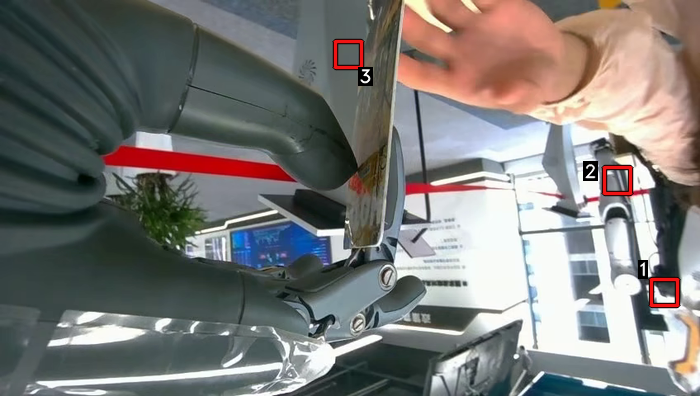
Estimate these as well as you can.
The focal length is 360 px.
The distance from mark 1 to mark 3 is 1.53 m.
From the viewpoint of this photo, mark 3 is 1.21 m away.
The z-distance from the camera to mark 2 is 1.54 m.
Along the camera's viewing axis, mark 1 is 1.39 m out.
